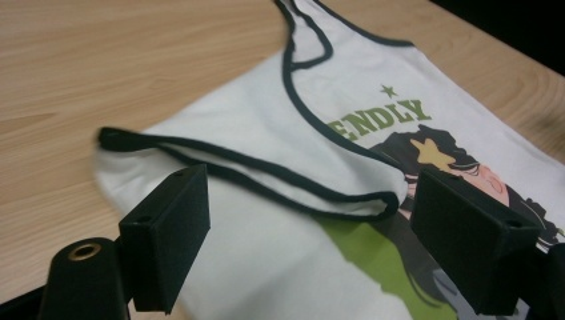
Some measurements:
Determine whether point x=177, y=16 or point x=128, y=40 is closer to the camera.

point x=128, y=40

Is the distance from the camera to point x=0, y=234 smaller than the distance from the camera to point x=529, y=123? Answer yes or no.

yes

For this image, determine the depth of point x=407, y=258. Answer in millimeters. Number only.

171

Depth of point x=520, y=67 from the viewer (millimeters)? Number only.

391

